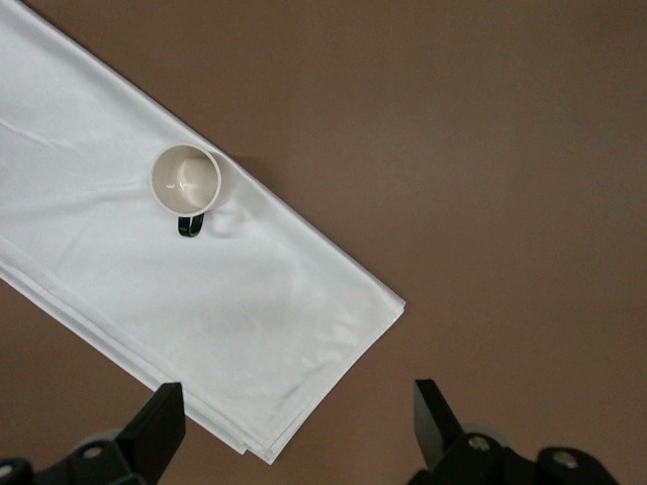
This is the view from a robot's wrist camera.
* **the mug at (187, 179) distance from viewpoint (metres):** 0.585
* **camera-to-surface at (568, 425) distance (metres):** 0.612
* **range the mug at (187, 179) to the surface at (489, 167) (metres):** 0.450
